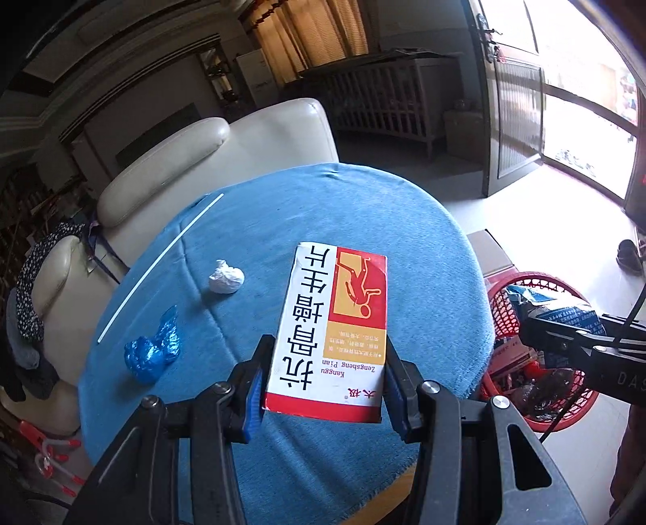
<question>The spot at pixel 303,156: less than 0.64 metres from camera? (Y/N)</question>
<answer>N</answer>
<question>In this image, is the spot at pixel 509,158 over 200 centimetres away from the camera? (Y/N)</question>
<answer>N</answer>
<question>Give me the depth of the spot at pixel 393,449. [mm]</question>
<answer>about 175 millimetres</answer>
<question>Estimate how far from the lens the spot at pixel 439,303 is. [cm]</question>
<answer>about 26.0 centimetres</answer>
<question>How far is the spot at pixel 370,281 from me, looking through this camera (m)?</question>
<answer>about 0.114 metres</answer>
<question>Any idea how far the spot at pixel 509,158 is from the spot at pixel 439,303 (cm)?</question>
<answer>about 154.1 centimetres</answer>
